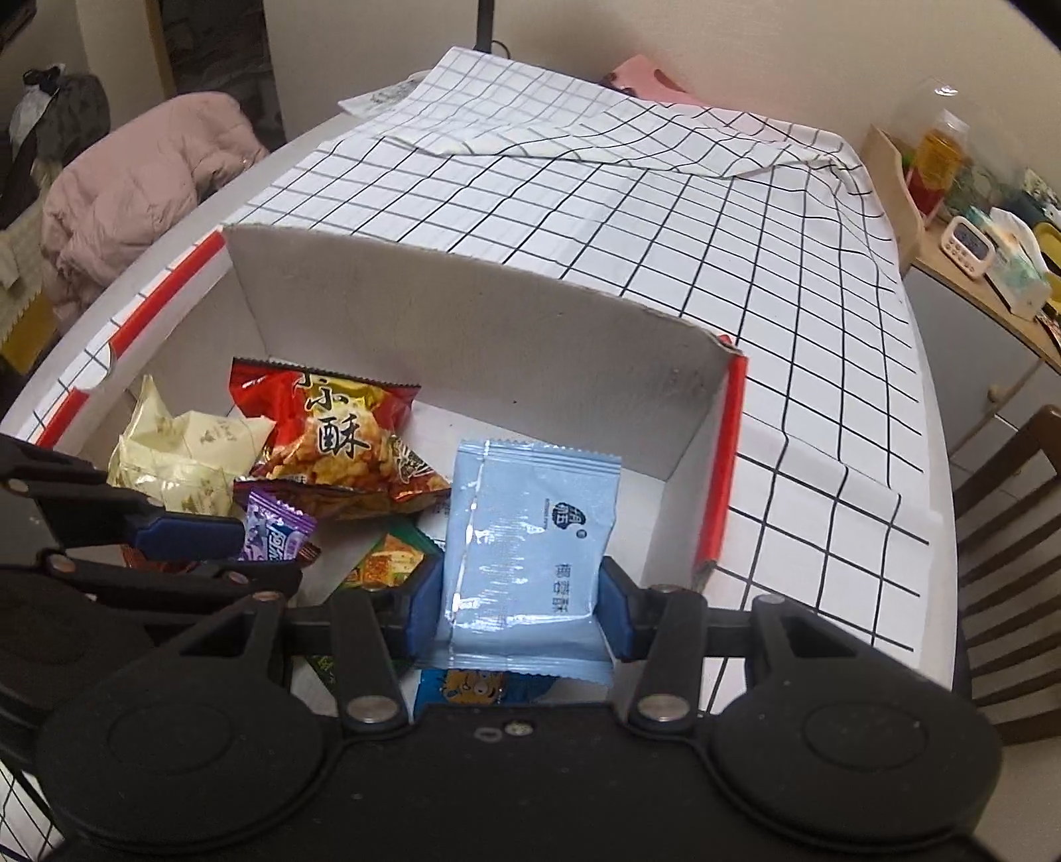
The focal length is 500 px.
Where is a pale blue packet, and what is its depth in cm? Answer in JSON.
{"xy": [532, 510], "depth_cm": 15.0}
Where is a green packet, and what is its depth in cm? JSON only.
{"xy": [403, 546], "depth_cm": 22.0}
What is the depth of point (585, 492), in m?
0.15
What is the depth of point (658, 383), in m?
0.22
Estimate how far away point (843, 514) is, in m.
0.27
